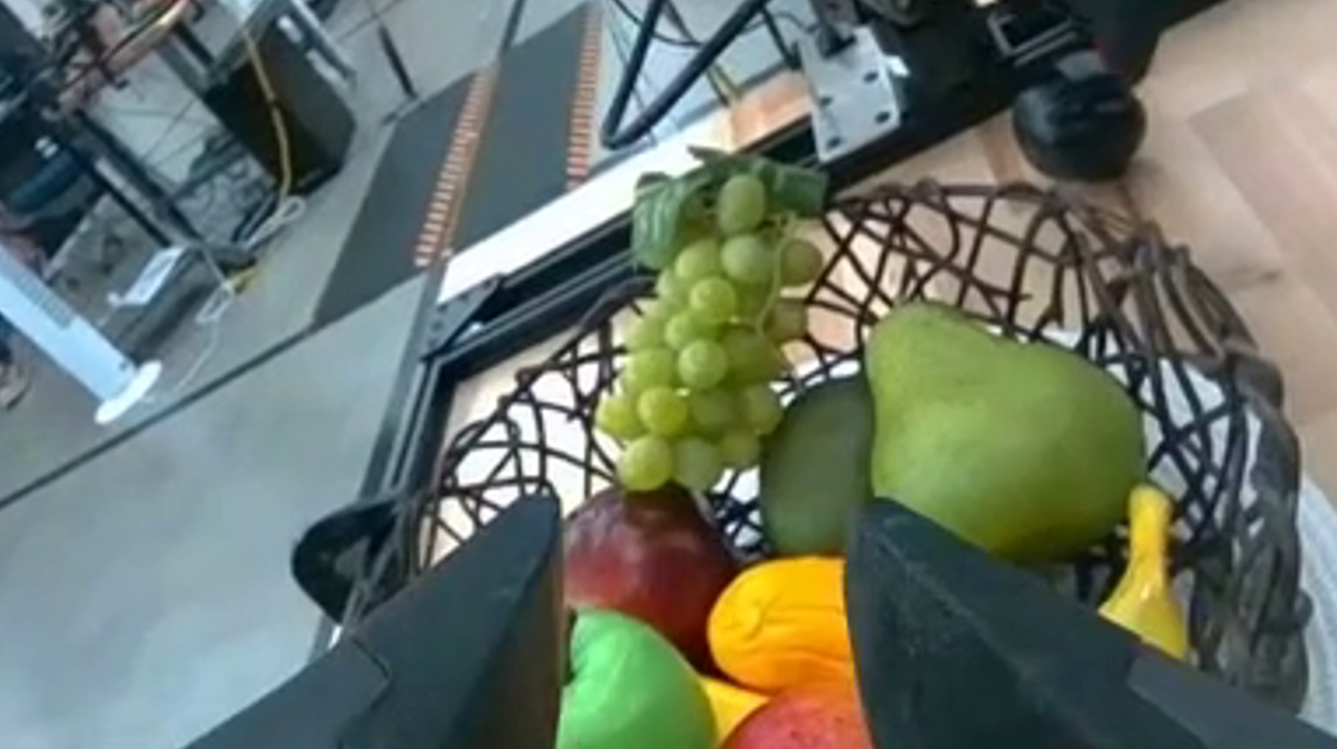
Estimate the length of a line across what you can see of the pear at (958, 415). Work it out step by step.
Actual span ≈ 8.6 cm
Edges: (867, 370), (1123, 498)
Apparent span = √((1123 − 867)² + (498 − 370)²) = 286 px
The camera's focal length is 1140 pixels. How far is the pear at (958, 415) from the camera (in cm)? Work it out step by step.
Distance from the camera = focal length × actual span / apparent span = 1140 × 8.6 / 286 = 34.3 cm
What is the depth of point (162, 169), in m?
4.34
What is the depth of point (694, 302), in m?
0.39
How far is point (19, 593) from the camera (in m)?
3.25
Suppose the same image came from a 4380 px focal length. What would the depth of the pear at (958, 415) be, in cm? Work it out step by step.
Distance from the camera = focal length × actual span / apparent span = 4380 × 8.6 / 286 = 131.7 cm
